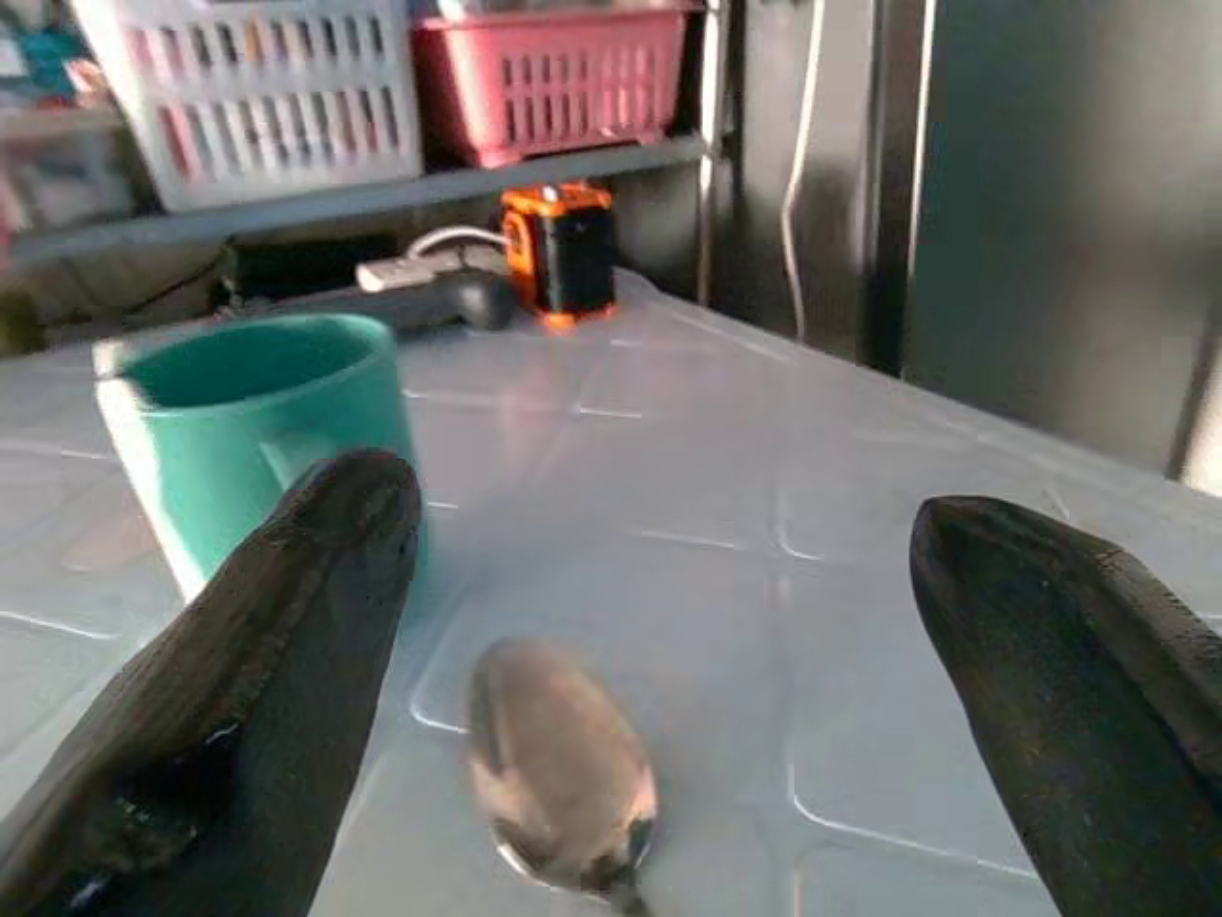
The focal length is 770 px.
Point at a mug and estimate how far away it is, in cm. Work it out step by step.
Position in the image: (247, 423)
Endpoints: (129, 481), (397, 358)
Apparent size = sqrt((397 - 129)^2 + (481 - 358)^2) = 295 px
Real size ≈ 8.0 cm
Distance from the camera = focal length * real size / apparent size = 770 * 8.0 / 295 = 20.9 cm
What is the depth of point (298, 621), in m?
0.065
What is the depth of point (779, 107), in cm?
77.1
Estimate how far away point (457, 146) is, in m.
0.722
